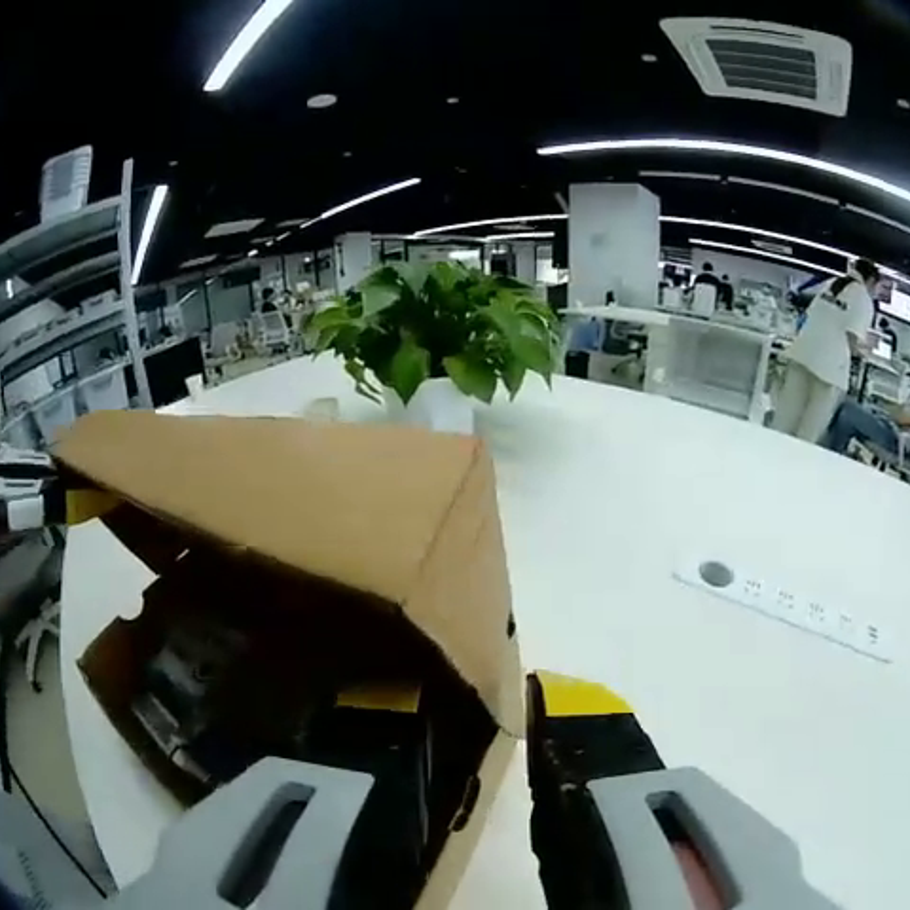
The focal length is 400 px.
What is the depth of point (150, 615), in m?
0.232
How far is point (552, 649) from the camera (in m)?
0.305
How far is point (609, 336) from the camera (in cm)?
404.9
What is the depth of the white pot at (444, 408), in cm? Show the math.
True size ≈ 13.6 cm
Edge pixels: (385, 405), (473, 405)
Size in the image = 473 - 385 = 88 px
Depth = focal length × true size / size in the image = 400 × 13.6 / 88 = 61.8 cm
